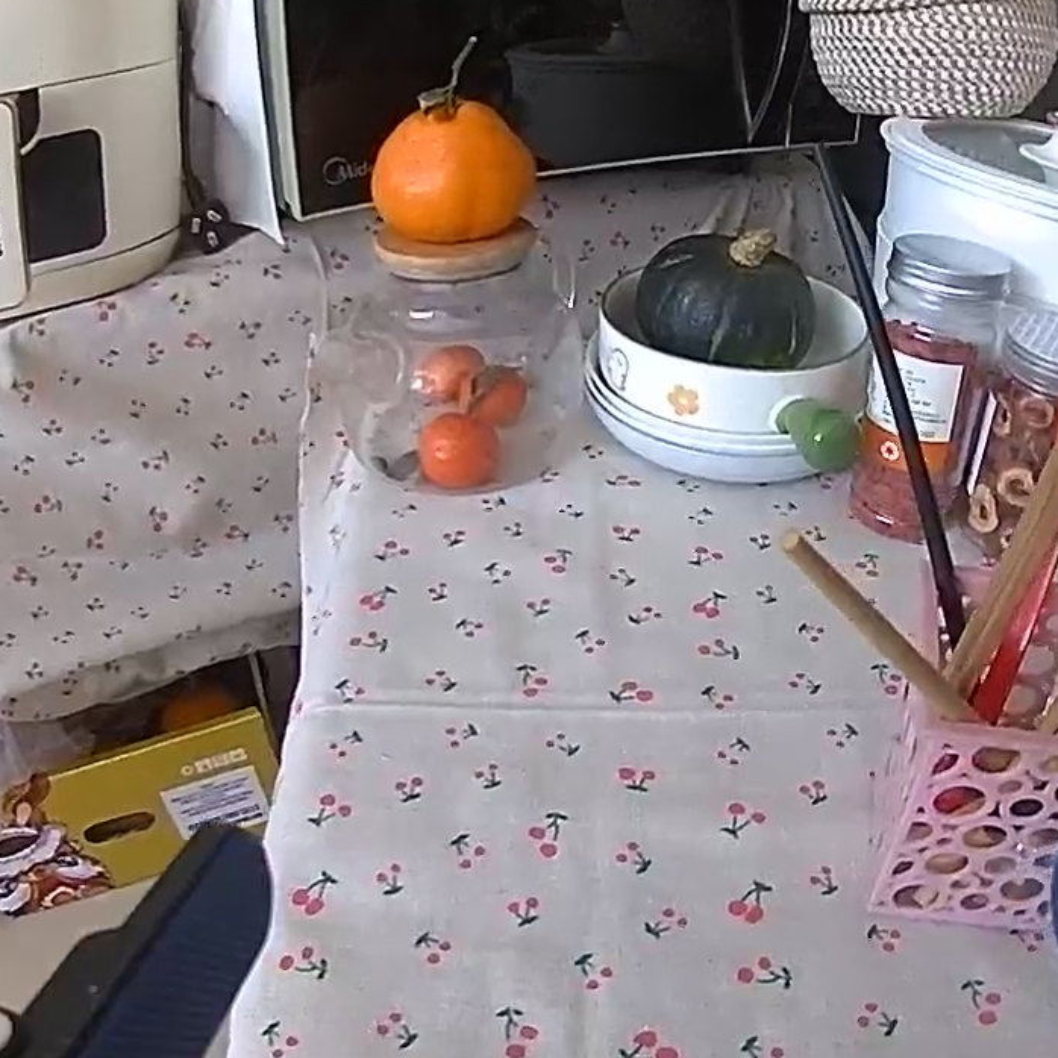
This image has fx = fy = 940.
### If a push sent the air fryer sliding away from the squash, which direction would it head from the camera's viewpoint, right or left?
Left.

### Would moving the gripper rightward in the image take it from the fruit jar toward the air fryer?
No.

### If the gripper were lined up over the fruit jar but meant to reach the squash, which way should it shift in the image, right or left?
Right.

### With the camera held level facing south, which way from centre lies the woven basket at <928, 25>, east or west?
West.

